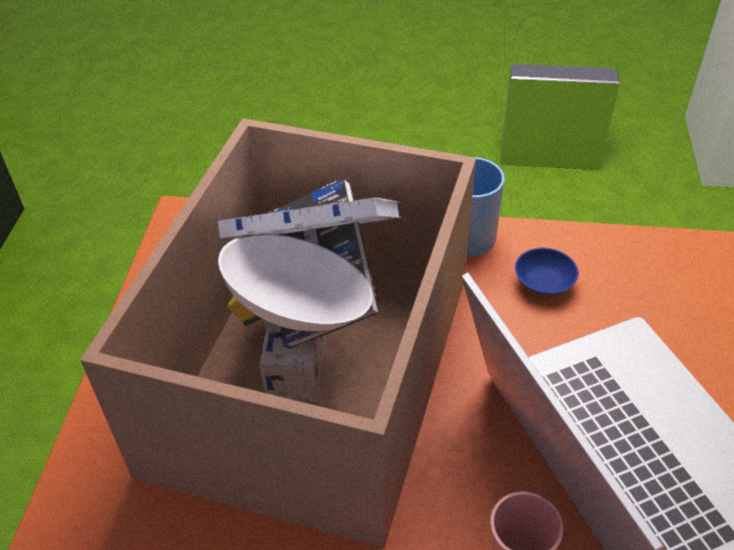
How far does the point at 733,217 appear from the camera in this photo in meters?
2.468

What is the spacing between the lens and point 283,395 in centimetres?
100.5

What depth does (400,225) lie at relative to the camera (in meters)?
1.085

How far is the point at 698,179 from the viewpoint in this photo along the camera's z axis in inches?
101.91

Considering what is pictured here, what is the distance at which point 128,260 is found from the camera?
2.388 meters

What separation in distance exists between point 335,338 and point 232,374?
14.0 centimetres

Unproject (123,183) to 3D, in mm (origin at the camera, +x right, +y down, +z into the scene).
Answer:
(-771, -290, 2628)

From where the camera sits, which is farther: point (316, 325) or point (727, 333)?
point (727, 333)

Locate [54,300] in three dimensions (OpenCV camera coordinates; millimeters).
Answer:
(-862, 70, 2288)

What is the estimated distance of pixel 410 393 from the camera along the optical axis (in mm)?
839

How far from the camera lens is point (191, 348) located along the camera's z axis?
3.307ft

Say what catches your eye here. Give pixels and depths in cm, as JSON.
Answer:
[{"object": "laptop", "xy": [628, 430], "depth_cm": 96.4}, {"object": "bowl", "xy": [546, 271], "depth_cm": 115.4}, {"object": "book", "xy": [310, 218], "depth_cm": 89.0}]

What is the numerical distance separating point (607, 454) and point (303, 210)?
44.0 cm

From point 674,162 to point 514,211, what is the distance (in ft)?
1.905

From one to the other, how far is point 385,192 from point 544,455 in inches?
14.71

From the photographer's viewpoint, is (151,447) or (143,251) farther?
(143,251)

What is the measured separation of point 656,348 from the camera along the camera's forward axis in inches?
41.22

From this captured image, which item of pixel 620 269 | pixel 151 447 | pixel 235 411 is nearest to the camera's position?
pixel 235 411
